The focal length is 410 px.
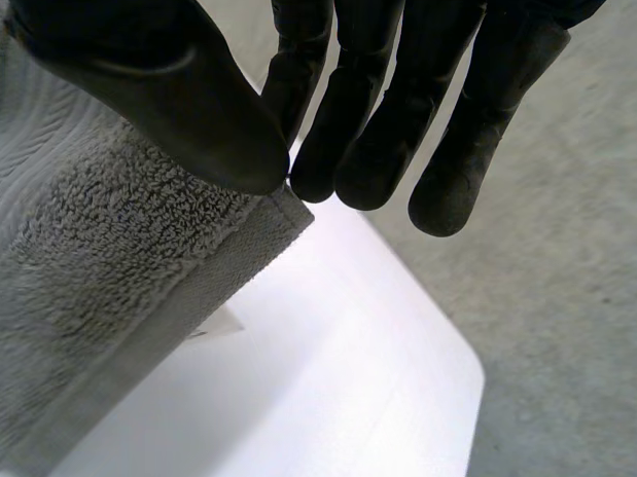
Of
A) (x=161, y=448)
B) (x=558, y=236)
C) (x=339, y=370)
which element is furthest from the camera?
(x=558, y=236)

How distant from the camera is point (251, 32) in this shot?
2.383 feet

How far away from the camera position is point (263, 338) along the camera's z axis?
0.397 meters

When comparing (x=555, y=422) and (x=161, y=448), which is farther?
(x=555, y=422)

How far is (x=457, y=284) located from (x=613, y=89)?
34.3 centimetres

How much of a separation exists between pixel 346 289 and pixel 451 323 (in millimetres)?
248

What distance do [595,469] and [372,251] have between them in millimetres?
497

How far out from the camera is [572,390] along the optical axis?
0.637 m

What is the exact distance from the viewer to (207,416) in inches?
12.24

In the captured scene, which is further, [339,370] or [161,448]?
[339,370]

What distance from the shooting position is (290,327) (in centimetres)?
43.2

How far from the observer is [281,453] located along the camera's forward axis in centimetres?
33.2

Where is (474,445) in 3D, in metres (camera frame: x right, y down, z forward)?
(0.287, 0.381, 0.748)

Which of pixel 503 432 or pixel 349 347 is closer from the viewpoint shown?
pixel 349 347

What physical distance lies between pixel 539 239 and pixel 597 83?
21.8 centimetres

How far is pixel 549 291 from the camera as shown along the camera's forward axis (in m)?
0.615

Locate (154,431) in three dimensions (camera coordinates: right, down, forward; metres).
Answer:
(-0.114, 0.135, 0.281)

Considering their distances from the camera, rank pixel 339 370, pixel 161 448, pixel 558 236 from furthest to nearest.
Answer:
pixel 558 236 → pixel 339 370 → pixel 161 448

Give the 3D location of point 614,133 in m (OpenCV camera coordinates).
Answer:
(0.385, -0.137, 0.527)

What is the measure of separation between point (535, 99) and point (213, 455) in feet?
1.893

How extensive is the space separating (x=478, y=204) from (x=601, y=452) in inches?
17.23

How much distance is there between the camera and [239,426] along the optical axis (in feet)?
1.059

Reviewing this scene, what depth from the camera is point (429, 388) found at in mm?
533
